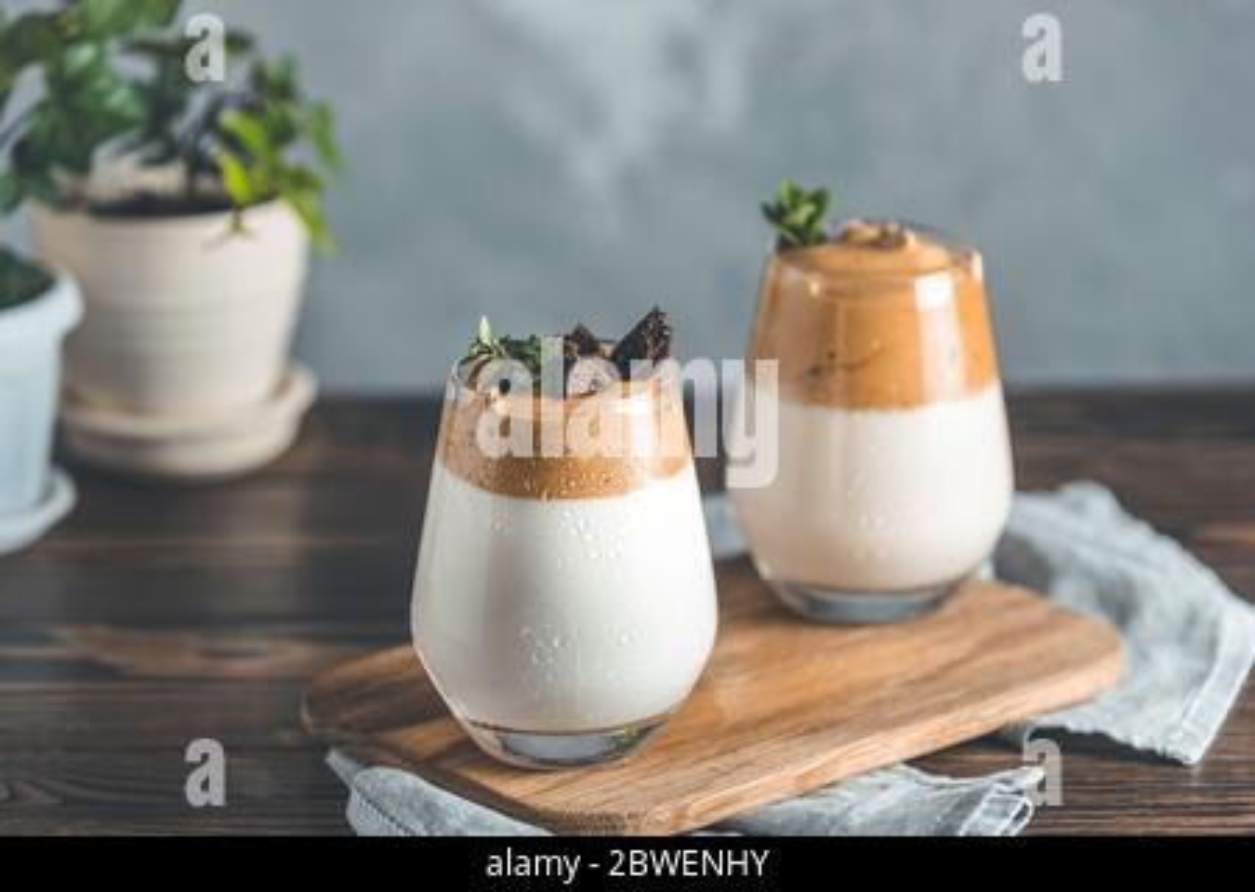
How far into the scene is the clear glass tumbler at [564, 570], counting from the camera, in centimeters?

94.5 cm

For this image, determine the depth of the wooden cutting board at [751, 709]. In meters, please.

1.020 m

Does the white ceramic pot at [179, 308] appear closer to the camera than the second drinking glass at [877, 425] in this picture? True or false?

false

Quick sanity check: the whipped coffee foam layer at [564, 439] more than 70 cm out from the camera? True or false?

true

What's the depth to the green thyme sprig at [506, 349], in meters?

0.954 m

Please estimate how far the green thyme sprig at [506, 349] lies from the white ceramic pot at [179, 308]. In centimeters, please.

33.9 cm

